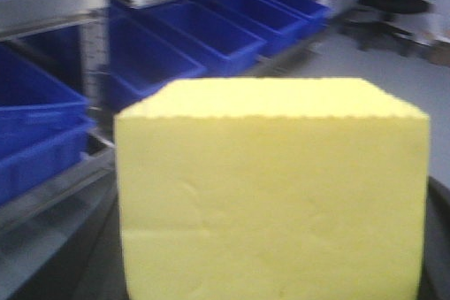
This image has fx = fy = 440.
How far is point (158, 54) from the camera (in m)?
1.776
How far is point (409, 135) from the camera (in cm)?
8.0
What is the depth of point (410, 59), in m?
3.171
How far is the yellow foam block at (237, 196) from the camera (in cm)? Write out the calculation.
Real size: about 5.7 cm
Edges: (118, 196), (425, 196)
Size in pixels = 425 - 118 = 307 px
Depth = focal length * real size / size in pixels = 440 * 5.7 / 307 = 8.2 cm
